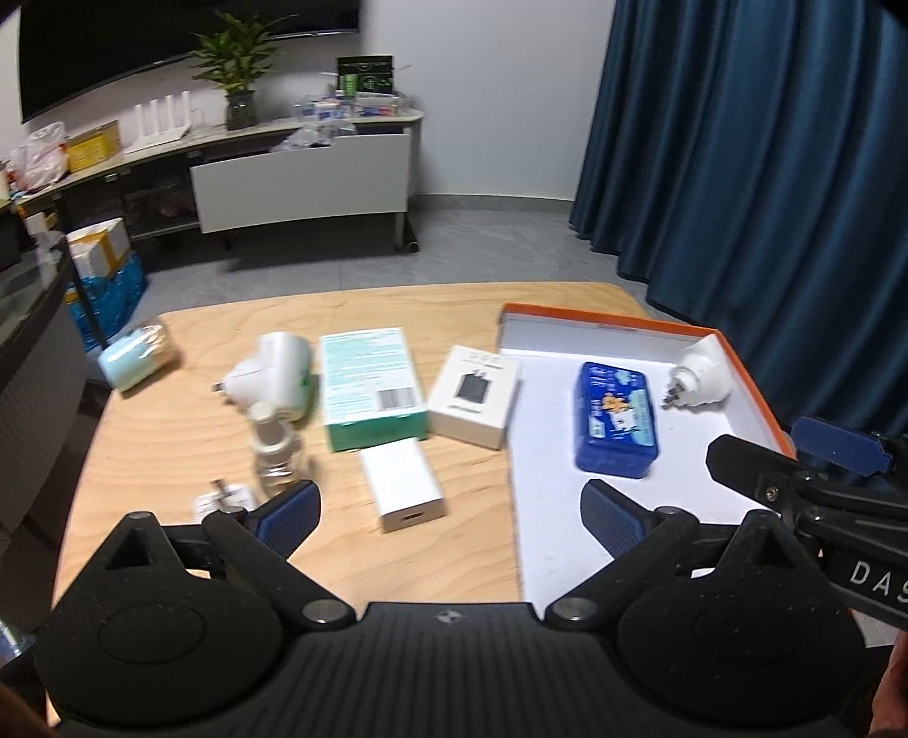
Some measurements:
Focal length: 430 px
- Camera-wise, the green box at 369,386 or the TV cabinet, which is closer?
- Pretty sure it's the green box.
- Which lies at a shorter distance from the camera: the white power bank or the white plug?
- The white power bank is closer.
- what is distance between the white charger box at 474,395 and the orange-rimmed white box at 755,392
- About 24.1 centimeters.
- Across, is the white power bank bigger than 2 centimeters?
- Yes
